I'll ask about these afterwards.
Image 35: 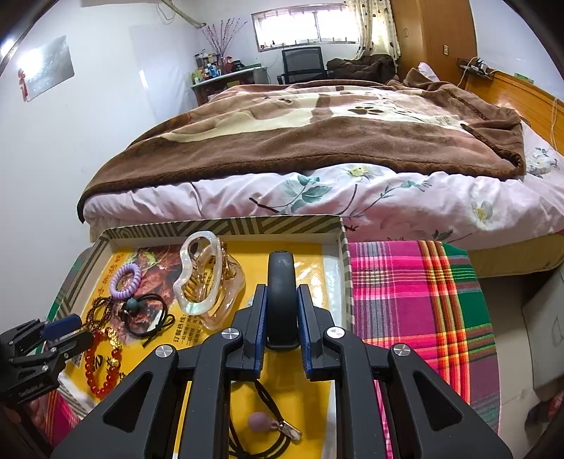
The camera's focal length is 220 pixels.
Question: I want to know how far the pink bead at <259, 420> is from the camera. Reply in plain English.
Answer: The pink bead at <259, 420> is at a depth of 0.098 m.

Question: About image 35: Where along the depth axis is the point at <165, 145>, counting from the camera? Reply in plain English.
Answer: In camera coordinates, the point at <165, 145> has a depth of 0.611 m.

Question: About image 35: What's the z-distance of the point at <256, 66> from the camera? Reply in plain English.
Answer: Looking through the camera, the point at <256, 66> is about 1.876 m away.

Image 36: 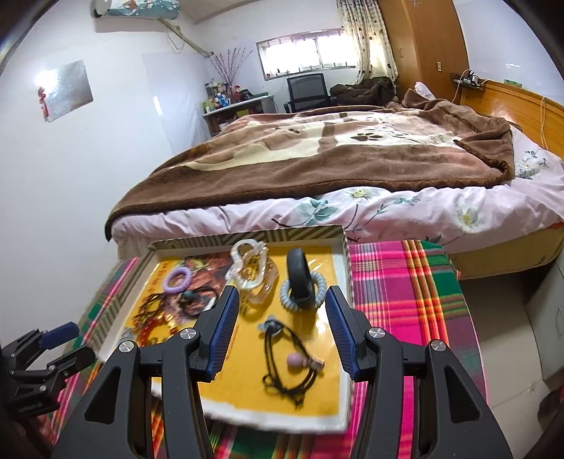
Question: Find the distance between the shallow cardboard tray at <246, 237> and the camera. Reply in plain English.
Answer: The shallow cardboard tray at <246, 237> lies at roughly 0.307 m from the camera.

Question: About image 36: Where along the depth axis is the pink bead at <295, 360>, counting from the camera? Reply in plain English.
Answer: The picture puts the pink bead at <295, 360> at a depth of 0.170 m.

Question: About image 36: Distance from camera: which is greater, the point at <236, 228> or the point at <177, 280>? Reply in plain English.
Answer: Given the point at <236, 228> and the point at <177, 280>, the farther one from the lens is the point at <236, 228>.

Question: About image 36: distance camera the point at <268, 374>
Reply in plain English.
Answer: As far as I can tell, the point at <268, 374> is 0.174 m from the camera.

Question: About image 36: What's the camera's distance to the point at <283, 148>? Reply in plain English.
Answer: The distance between the lens and the point at <283, 148> is 0.826 m.

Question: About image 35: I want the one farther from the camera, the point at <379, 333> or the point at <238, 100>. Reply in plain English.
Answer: Of the point at <379, 333> and the point at <238, 100>, the one with the larger depth is the point at <238, 100>.

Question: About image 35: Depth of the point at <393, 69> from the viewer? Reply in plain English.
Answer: The scene depth at the point at <393, 69> is 1.462 m.

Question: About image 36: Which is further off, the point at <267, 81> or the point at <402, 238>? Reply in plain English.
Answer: Depth comparison of the point at <267, 81> and the point at <402, 238>: the farther is the point at <267, 81>.

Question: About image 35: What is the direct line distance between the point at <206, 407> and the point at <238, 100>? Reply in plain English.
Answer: The distance of the point at <206, 407> from the point at <238, 100> is about 1.102 m.

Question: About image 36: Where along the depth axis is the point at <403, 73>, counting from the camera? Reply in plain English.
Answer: Seen from the camera, the point at <403, 73> lies at a depth of 1.440 m.

